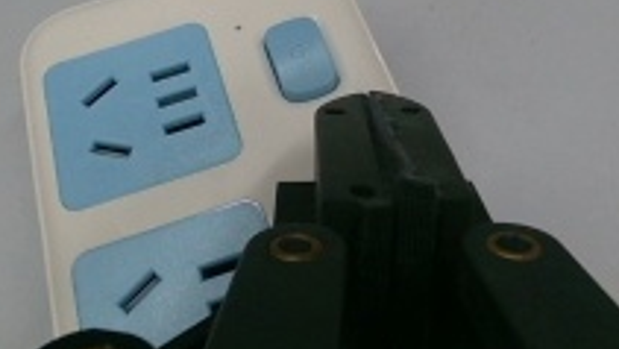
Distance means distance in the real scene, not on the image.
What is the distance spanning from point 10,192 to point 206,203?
64 millimetres

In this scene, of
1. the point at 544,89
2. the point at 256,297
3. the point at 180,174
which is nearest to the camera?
the point at 256,297

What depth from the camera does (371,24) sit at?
0.539 feet

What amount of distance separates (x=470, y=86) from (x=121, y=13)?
8.3cm

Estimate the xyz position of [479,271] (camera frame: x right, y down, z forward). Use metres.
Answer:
(0.019, 0.011, 0.070)

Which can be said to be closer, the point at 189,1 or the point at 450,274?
the point at 450,274

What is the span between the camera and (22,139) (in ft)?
0.518

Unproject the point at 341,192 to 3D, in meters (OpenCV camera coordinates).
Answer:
(0.004, 0.002, 0.081)

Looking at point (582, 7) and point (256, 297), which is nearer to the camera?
point (256, 297)

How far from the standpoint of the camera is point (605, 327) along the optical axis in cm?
6.2

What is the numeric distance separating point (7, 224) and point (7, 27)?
59 millimetres

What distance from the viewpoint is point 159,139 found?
4.75 inches

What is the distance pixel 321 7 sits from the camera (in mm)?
132

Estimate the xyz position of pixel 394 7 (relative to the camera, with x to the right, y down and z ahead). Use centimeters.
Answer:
(2.2, -4.4, 16.6)

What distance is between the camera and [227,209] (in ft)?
0.372

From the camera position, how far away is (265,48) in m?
0.127

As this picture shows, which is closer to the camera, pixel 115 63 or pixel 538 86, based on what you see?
pixel 115 63

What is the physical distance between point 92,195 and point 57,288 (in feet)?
0.057

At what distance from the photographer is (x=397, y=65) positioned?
15.8 centimetres

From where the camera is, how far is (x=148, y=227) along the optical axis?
4.46 inches

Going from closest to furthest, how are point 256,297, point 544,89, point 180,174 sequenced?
point 256,297 → point 180,174 → point 544,89

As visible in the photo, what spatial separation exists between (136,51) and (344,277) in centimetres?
8.1

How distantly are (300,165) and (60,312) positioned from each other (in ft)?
0.156
